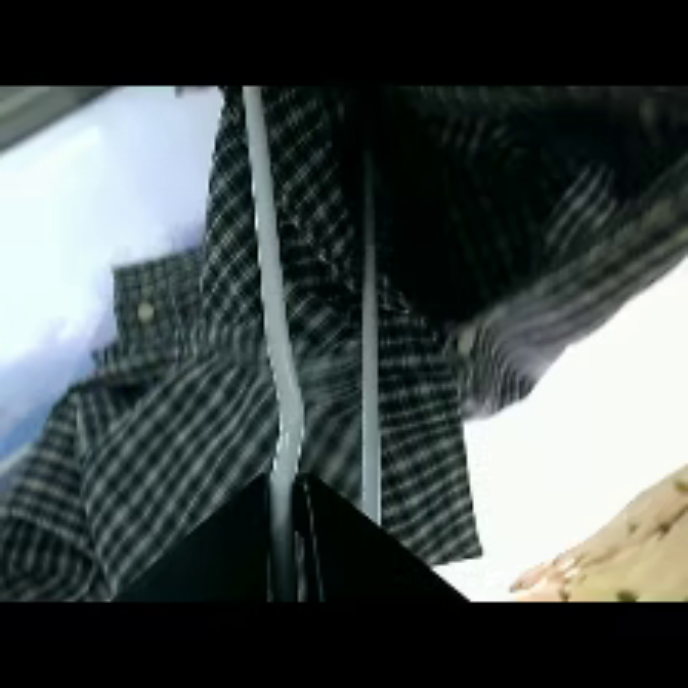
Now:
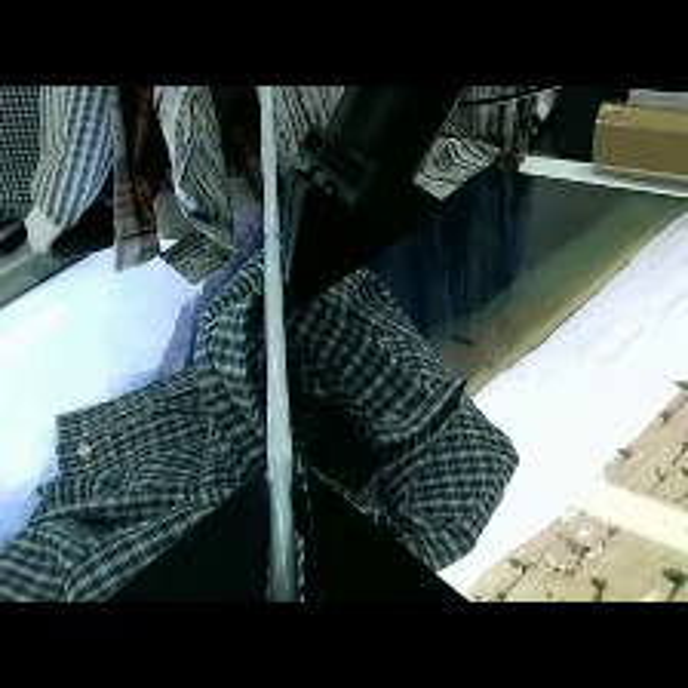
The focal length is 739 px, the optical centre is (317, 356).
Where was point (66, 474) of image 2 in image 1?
[125, 339]
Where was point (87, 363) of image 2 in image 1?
[143, 210]
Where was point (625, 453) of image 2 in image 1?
out of view
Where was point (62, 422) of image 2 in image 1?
[121, 278]
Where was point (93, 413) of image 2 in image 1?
[155, 269]
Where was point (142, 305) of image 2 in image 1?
[205, 147]
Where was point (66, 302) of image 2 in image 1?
[117, 136]
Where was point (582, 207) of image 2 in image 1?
out of view
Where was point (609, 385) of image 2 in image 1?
out of view
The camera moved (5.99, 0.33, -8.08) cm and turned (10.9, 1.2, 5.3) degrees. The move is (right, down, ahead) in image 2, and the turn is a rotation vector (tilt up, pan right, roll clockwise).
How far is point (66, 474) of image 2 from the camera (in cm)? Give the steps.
Same point in image 1: (125, 339)
Lens distortion: small
Corrected for the turn = (125, 339) rotated by (-10.9, -1.2, -5.3) degrees = (111, 500)
Disparity in x = 111 − 66 = 45 px
Pixels from centre = 111 − 317 = -206 px
Depth = (focal length × move right − pixels from centre × move ahead) ÷ disparity = (739 × 5.99 − (-206) × (-8.08)) ÷ 45 = (4426.61 − 1664.48) ÷ 45 = 2762.13 ÷ 45 = 61.4 cm
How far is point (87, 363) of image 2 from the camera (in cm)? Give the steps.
Same point in image 1: (143, 210)
Lens distortion: small
Corrected for the turn = (143, 210) rotated by (-10.9, -1.2, -5.3) degrees = (124, 369)
Disparity in x = 124 − 87 = 37 px
Pixels from centre = 124 − 317 = -193 px
Depth = (focal length × move right − pixels from centre × move ahead) ÷ disparity = (739 × 5.99 − (-193) × (-8.08)) ÷ 37 = (4426.61 − 1559.44) ÷ 37 = 2867.17 ÷ 37 = 77.5 cm
